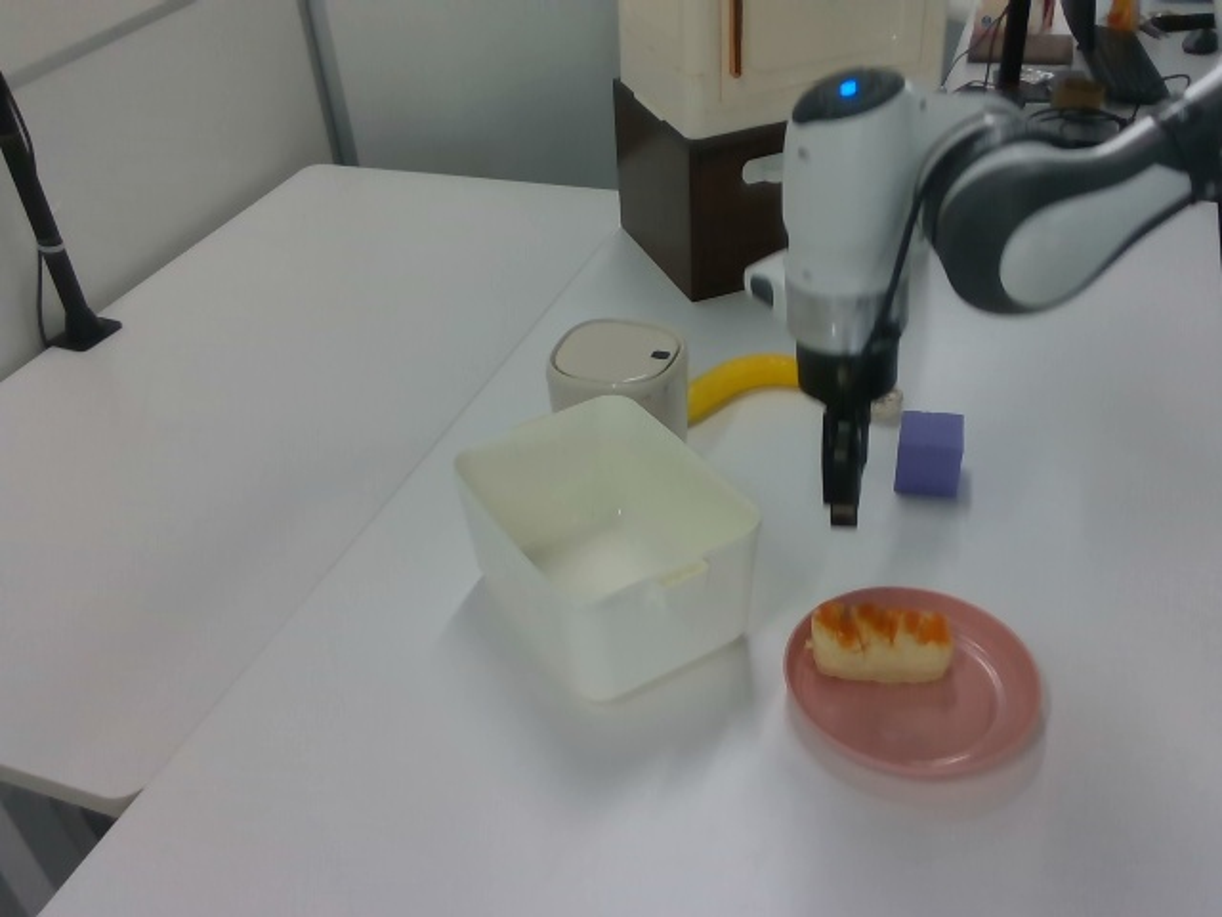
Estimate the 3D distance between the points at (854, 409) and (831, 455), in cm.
3.8
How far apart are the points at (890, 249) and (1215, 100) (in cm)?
20.5
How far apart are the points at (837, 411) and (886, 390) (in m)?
0.039
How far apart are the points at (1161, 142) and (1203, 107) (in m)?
0.029
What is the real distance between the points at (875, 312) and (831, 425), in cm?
10.6
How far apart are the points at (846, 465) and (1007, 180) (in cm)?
24.4
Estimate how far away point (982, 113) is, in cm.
75.0
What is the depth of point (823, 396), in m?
0.858
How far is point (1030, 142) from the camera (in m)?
0.716
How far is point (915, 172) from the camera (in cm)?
76.2
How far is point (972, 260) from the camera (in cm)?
69.9
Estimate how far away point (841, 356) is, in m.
0.857
